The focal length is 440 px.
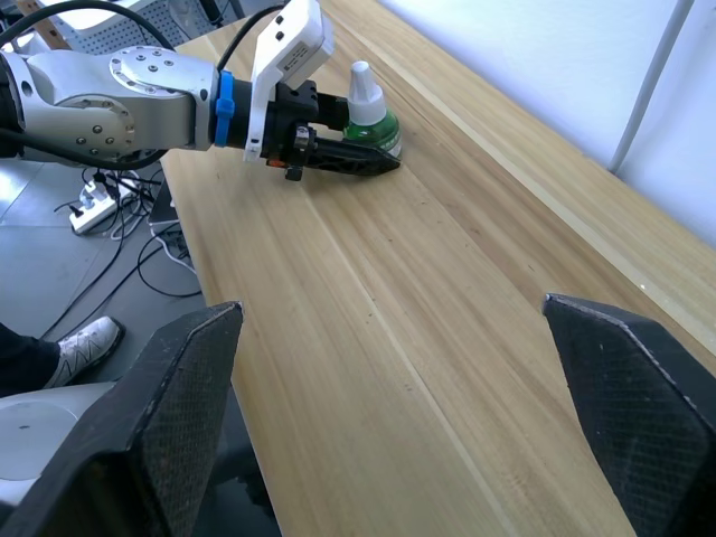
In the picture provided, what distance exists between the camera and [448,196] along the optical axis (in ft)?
1.049

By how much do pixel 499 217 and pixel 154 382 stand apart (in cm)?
27.2

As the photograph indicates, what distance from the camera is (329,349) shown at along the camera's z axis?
0.896 ft

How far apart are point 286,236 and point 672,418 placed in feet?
0.960

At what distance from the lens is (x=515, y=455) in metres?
0.222

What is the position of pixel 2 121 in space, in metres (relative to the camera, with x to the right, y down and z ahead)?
(-0.200, -0.082, 0.243)

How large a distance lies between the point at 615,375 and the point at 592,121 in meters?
0.276

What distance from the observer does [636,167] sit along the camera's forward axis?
0.284m

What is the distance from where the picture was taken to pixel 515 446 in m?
0.224

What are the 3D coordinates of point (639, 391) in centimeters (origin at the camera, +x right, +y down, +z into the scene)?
(4.5, 2.0, 6.9)

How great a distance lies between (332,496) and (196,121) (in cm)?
24.8

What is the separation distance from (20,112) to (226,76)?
0.121 meters

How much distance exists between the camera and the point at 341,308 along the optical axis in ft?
0.949

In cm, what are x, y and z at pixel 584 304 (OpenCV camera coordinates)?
(4.8, 0.8, 9.2)

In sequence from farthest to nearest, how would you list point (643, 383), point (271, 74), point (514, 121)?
point (514, 121) > point (271, 74) > point (643, 383)

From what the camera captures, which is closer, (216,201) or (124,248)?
(216,201)

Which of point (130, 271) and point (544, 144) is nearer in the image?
point (544, 144)

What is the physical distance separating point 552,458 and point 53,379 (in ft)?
3.446

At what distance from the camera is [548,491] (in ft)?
0.693

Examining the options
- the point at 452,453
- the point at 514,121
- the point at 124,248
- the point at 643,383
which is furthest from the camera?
the point at 124,248

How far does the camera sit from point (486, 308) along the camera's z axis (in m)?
0.267

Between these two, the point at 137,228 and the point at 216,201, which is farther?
the point at 137,228

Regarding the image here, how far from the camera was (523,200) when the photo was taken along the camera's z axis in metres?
0.303
